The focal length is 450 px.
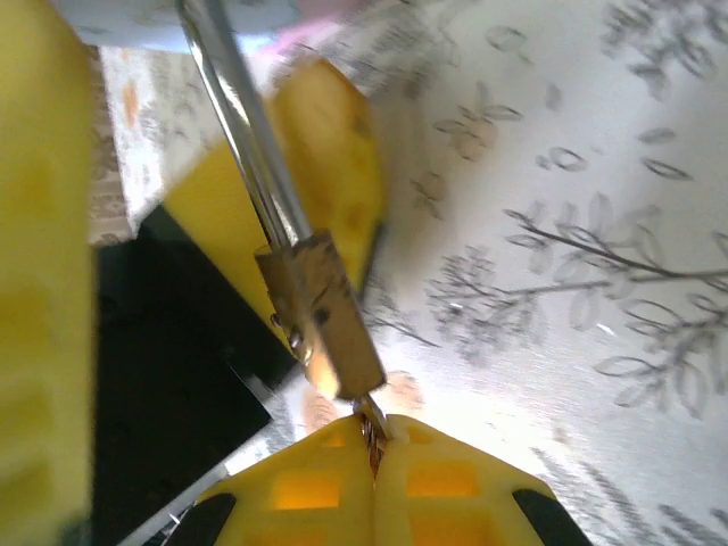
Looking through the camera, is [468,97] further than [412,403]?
No

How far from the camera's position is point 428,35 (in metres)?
0.09

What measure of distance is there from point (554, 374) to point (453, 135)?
48 mm

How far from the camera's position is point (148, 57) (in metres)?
0.30

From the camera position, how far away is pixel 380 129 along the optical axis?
0.347 ft

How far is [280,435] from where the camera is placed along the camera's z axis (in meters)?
0.21

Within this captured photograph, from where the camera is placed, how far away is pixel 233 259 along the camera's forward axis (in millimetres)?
98

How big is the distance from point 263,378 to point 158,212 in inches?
1.82

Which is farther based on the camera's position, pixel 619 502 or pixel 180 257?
pixel 180 257

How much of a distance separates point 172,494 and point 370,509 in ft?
0.15

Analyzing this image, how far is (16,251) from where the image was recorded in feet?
0.14

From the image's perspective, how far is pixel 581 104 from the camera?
0.07 m

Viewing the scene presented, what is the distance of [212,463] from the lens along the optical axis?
9.1cm

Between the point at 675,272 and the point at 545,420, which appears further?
the point at 545,420

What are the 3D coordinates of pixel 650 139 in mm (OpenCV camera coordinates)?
(38, -18, 58)

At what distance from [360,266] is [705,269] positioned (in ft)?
0.22

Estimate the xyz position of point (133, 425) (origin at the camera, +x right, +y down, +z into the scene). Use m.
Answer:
(-0.046, 0.030, 0.087)

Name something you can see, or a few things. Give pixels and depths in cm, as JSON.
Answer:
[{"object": "thin silver shackle", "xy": [240, 126], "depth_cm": 6.9}, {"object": "key", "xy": [370, 424], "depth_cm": 8.5}]
